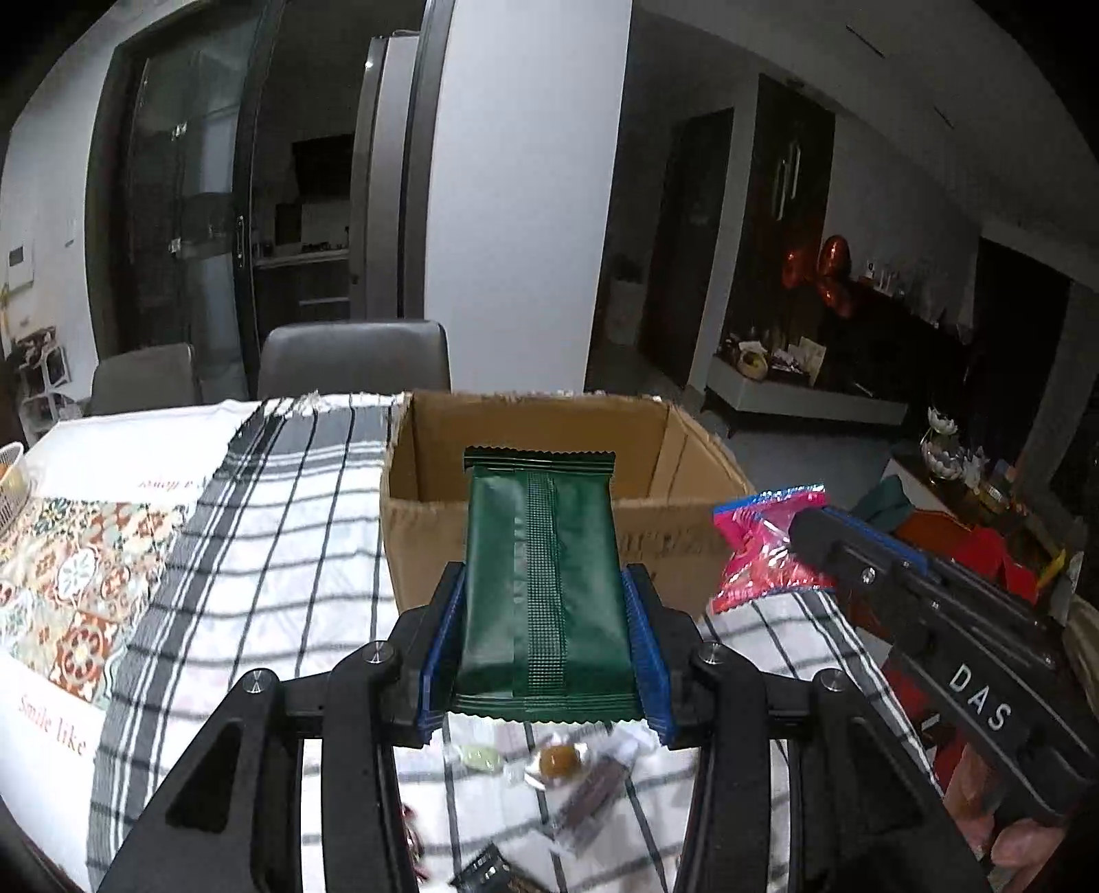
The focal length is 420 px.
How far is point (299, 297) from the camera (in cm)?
275.5
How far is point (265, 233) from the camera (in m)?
2.619
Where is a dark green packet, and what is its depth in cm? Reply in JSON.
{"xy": [543, 637], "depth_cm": 9.9}
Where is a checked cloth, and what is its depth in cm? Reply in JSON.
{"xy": [276, 578], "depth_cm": 33.0}
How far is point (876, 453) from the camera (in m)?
2.486
